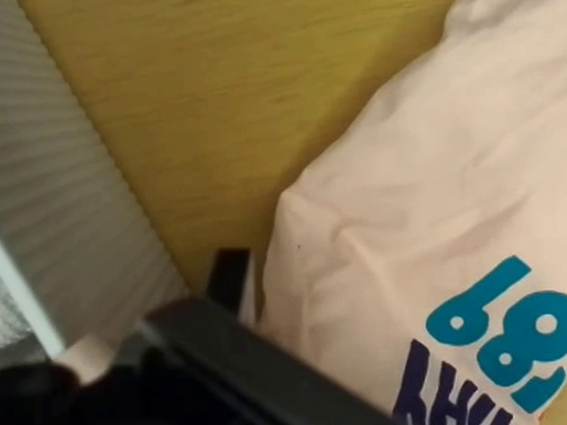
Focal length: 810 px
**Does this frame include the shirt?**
yes

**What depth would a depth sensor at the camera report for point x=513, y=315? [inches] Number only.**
13.6

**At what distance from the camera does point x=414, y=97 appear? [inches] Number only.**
13.0

